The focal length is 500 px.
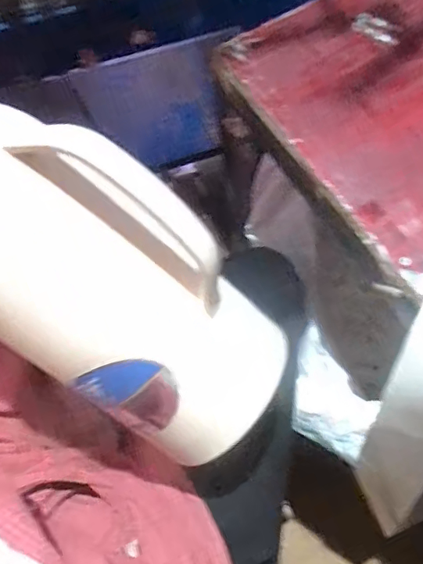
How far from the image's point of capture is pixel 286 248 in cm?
63.2

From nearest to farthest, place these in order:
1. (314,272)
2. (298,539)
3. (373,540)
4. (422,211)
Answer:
(422,211)
(314,272)
(298,539)
(373,540)

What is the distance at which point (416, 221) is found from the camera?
0.42 metres

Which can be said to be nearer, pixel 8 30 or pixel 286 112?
pixel 286 112

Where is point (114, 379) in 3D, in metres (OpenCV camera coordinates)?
(-0.062, 0.063, 0.339)

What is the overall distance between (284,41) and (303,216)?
19.8 centimetres

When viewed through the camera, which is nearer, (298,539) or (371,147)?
(371,147)

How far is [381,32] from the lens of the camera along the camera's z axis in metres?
0.50

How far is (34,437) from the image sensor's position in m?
0.46

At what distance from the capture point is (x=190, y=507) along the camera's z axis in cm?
43.4

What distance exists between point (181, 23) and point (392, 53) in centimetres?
24.6

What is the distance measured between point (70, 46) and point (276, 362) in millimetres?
428

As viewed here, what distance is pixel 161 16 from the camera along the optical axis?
565 mm

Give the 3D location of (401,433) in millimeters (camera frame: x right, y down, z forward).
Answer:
(172, 136, 444)

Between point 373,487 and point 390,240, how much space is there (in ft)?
0.93

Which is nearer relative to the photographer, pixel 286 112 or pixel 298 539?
pixel 286 112

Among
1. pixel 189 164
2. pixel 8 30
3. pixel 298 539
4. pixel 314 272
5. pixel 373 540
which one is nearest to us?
pixel 8 30

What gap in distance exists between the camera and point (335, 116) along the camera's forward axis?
46.9 cm

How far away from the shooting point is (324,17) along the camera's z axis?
1.695 ft

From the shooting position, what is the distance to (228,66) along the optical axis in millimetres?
492

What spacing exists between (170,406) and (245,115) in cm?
35.1

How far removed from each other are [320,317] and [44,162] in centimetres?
45.0

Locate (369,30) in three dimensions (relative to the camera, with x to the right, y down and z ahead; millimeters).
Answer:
(166, -264, 503)
